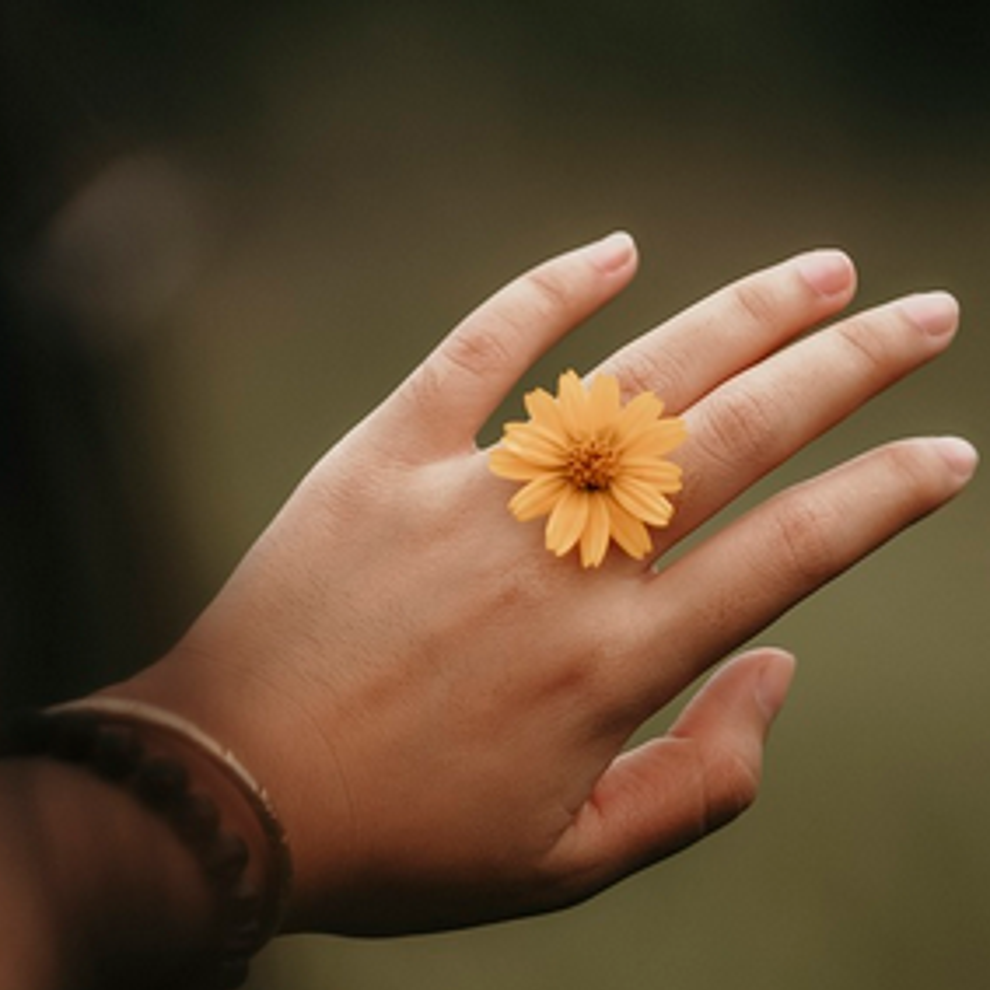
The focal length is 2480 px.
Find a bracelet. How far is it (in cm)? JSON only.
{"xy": [187, 813], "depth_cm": 49.4}
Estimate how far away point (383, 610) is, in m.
0.566
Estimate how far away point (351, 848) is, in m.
0.549
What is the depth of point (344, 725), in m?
0.552
